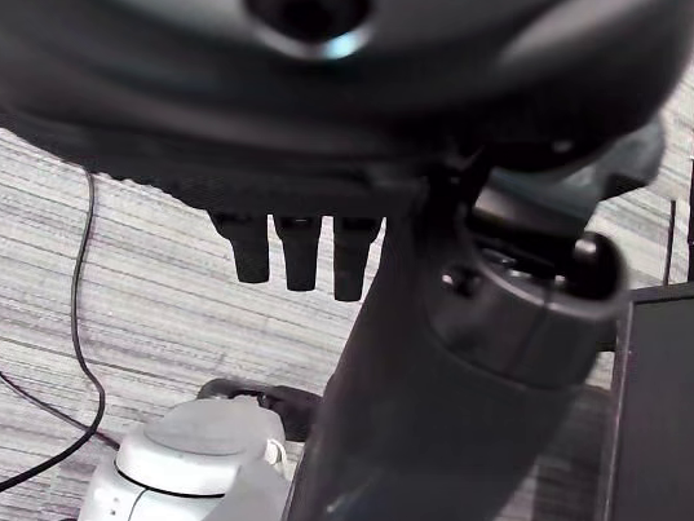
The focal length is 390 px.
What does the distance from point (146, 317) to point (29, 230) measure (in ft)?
0.64

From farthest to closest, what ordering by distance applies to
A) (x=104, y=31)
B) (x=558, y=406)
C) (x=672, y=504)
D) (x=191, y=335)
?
(x=191, y=335), (x=672, y=504), (x=558, y=406), (x=104, y=31)

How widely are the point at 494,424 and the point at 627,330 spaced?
49.8cm

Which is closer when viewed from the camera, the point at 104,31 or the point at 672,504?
the point at 104,31

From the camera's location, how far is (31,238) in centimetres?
54.7

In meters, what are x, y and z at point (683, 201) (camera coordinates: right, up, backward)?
(0.718, 0.125, -0.843)

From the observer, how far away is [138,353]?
1.820 ft

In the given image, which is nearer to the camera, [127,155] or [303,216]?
[127,155]

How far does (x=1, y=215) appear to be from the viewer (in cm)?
54.3

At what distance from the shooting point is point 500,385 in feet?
0.26

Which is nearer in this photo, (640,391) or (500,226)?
(500,226)

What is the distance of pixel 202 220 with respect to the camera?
608 mm

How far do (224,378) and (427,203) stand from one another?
1.868ft

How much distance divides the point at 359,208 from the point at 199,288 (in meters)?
0.56

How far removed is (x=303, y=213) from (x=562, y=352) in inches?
2.46

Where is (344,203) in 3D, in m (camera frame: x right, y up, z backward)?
(0.000, 0.011, -0.077)

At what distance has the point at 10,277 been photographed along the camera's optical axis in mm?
534

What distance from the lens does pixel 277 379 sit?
23.23 inches

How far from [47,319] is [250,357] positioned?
10.95 inches

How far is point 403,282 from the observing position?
8.2cm

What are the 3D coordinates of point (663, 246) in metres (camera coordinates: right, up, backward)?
(0.653, 0.027, -0.808)

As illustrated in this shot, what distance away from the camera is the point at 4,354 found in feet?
1.70

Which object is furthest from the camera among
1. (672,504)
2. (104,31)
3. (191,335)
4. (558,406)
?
(191,335)
